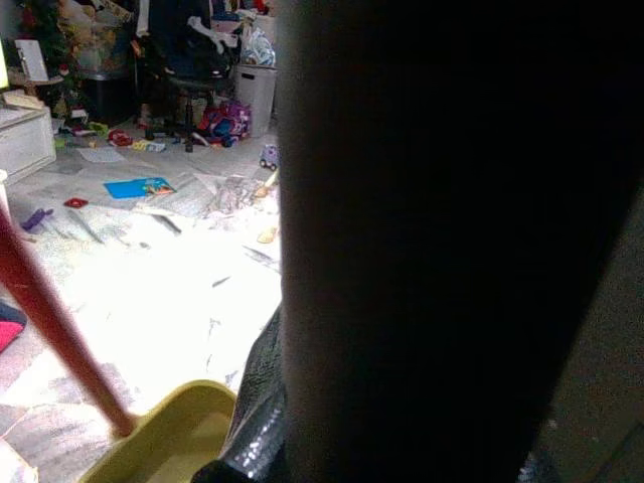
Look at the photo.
Input: Say the depth of the spot at pixel (185,349).
Output: 110.7 cm
Input: Range to the spot at pixel (41,384)?
Output: 94.6 cm
Input: is the camera less than 8 cm away from the spot at pixel (525,270)
Yes or no?
Output: Yes
Input: Let me know the depth of the spot at pixel (353,303).
Output: 7.0 cm
Input: Checking: how far is the spot at pixel (353,303) from the spot at pixel (312,70)?
Output: 4.0 cm
Input: What's the as-the-crow-flies distance from the spot at pixel (525,270) to the spot at pixel (185,349)?
Output: 115.5 cm
Input: The spot at pixel (385,404) and the spot at pixel (621,452): which of them is farther from the lens?
Output: The spot at pixel (621,452)
Input: What's the spatial distance between the spot at pixel (621,452) and the spot at pixel (385,404)?
Output: 55.1 cm
